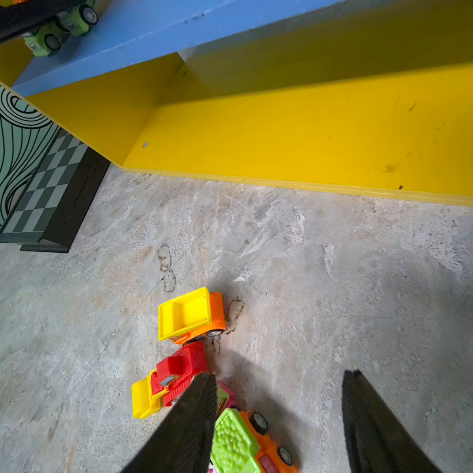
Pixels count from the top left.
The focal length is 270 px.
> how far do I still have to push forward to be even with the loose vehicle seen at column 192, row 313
93 mm
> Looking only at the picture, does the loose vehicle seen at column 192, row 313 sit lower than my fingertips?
no
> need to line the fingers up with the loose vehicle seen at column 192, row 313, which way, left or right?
left
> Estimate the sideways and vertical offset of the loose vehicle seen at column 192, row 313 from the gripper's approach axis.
left by 63 mm, then down by 54 mm
